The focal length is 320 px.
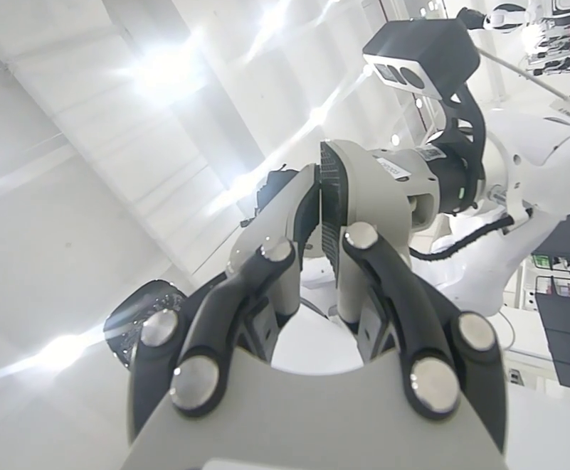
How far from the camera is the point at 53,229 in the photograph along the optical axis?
2793 mm

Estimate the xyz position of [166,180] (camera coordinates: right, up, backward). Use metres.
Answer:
(-1.129, 0.561, -3.153)

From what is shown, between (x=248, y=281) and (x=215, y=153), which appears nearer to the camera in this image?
(x=248, y=281)

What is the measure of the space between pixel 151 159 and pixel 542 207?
322.2 cm

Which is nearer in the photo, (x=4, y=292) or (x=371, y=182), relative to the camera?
(x=371, y=182)

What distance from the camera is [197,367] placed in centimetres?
7.3

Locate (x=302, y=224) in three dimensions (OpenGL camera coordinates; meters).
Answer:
(0.007, 0.005, -0.114)

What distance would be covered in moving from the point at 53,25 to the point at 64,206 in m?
1.419

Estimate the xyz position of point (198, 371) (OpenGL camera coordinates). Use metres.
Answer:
(-0.016, -0.025, -0.073)

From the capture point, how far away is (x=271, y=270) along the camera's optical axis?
0.310 feet

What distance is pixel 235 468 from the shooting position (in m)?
0.061

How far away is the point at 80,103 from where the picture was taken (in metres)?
2.542

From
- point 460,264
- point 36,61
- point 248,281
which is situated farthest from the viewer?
point 36,61

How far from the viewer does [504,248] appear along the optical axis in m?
0.363

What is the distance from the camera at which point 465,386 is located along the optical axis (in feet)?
0.235

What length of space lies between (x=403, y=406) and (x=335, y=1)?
6390 mm

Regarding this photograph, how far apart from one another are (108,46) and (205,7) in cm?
133.1

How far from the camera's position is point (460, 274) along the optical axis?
1.427 ft

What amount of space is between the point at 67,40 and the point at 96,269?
1.899 m

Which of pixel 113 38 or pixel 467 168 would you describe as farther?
pixel 113 38

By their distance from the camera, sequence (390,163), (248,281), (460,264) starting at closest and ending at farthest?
(248,281) < (390,163) < (460,264)

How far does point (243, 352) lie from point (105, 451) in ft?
12.524

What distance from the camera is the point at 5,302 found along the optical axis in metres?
2.640
